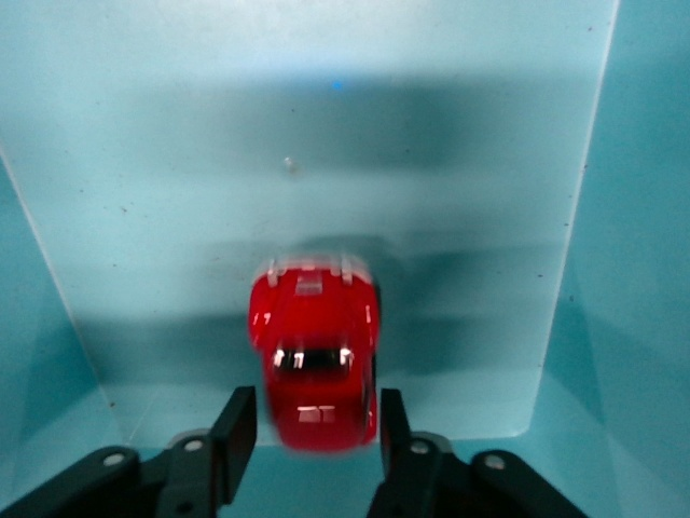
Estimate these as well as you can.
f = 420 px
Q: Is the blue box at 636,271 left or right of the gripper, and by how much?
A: 10.5 centimetres right
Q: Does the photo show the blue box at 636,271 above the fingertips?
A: yes
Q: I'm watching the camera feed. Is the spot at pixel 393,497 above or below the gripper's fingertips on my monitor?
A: below
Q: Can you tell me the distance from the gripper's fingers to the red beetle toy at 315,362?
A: approximately 3.6 centimetres
